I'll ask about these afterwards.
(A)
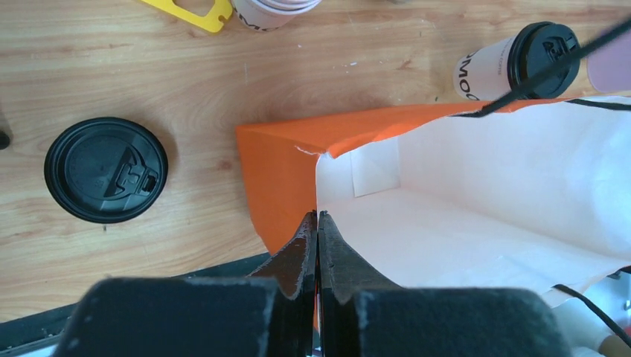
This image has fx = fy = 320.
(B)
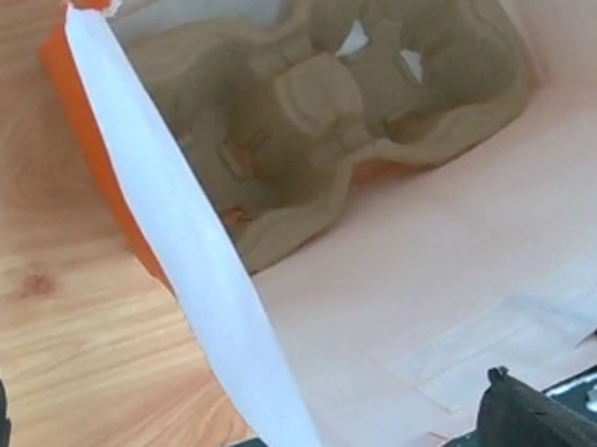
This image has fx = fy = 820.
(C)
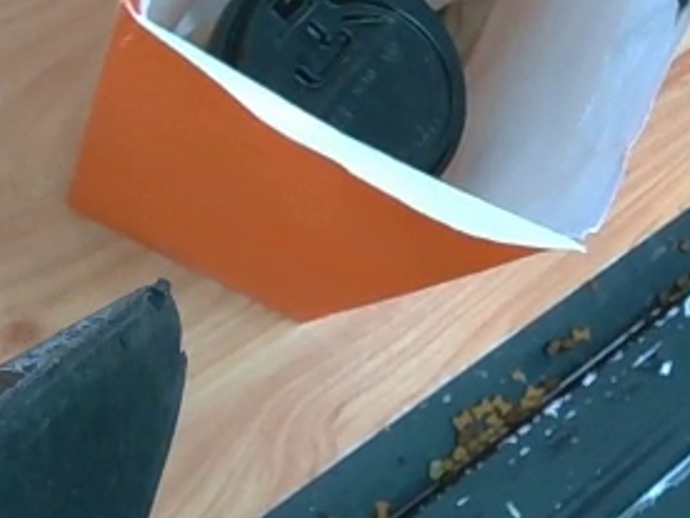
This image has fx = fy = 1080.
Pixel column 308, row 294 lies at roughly 40 centimeters from the camera.
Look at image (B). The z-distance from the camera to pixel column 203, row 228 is 14 centimeters.
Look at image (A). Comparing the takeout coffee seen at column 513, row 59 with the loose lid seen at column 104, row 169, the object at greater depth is the takeout coffee.
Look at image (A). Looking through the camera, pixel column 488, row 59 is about 39 centimeters away.
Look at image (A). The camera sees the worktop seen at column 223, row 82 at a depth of 35 centimeters.
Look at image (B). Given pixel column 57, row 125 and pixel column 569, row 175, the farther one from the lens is pixel column 57, row 125.
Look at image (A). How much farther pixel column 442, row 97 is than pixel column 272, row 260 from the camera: 36 centimeters.
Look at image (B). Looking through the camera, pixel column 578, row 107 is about 36 centimeters away.
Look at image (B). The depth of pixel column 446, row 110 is 43 centimeters.
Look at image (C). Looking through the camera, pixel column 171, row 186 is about 33 centimeters away.
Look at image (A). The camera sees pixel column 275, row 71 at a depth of 37 centimeters.
